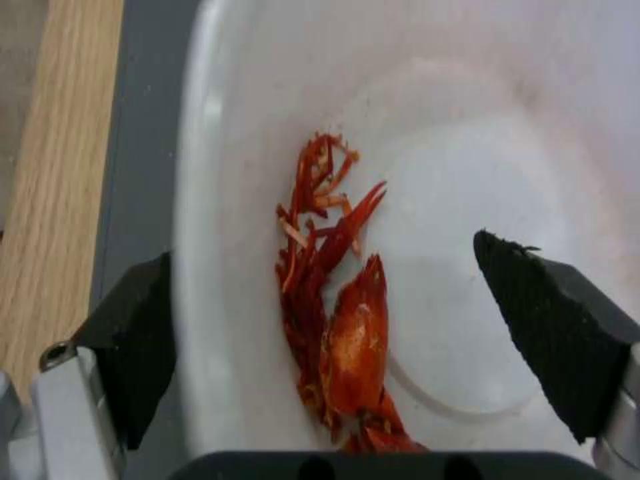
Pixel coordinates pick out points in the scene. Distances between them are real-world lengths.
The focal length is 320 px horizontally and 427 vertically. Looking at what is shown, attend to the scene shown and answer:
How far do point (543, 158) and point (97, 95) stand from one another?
242mm

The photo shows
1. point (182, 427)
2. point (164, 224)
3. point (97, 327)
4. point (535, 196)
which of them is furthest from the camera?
point (535, 196)

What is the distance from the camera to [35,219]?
0.140m

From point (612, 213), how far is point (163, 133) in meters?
0.237

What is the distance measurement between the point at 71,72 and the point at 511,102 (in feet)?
0.773

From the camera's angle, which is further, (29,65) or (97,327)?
(29,65)

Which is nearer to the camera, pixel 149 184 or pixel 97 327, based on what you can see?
pixel 97 327

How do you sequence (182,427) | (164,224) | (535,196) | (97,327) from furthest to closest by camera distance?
(535,196)
(164,224)
(182,427)
(97,327)

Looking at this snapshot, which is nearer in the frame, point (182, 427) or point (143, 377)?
point (143, 377)

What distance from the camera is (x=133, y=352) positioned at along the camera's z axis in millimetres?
77

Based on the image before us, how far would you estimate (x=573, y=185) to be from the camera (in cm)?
17.7

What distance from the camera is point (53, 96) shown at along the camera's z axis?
6.21 inches

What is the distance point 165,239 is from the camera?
154 millimetres

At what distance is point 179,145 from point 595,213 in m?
0.224

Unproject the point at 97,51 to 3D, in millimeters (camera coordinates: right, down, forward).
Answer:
(-119, -75, 172)

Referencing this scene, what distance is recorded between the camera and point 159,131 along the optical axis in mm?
169

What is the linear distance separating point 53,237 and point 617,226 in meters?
0.271

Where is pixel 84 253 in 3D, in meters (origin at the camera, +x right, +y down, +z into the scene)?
(-0.104, 0.005, 0.142)

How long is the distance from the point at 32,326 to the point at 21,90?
8.9 centimetres

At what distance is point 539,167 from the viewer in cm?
18.2

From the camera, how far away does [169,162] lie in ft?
0.544

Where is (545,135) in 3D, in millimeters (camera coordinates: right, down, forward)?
(126, -44, 179)

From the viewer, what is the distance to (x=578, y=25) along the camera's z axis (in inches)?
6.11
